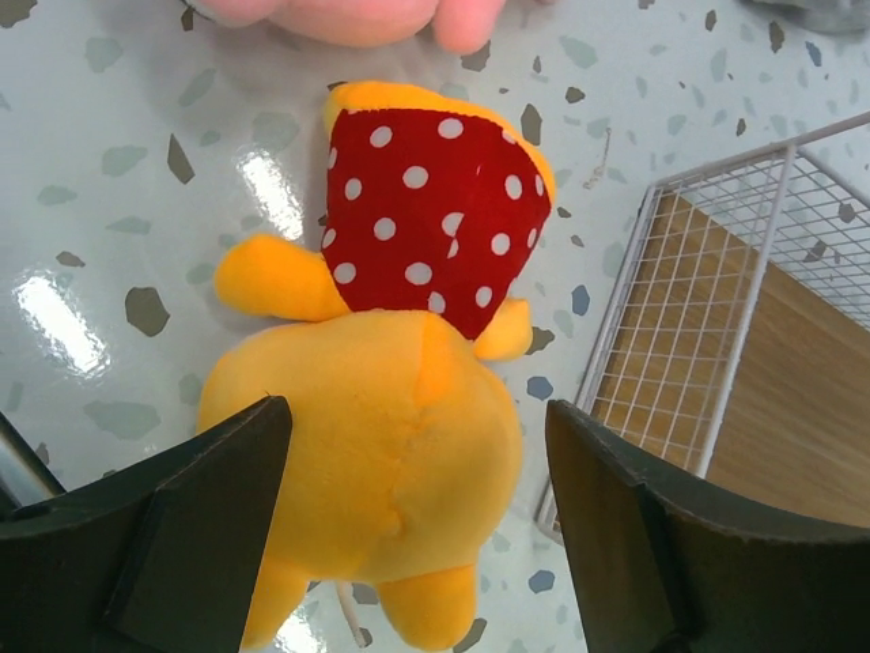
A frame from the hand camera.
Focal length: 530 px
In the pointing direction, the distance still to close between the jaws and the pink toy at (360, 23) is 0.121m.
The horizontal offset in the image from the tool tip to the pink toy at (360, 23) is 0.020m to the left.
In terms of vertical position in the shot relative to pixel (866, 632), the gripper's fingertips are further up.
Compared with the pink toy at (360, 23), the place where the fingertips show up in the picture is lower.
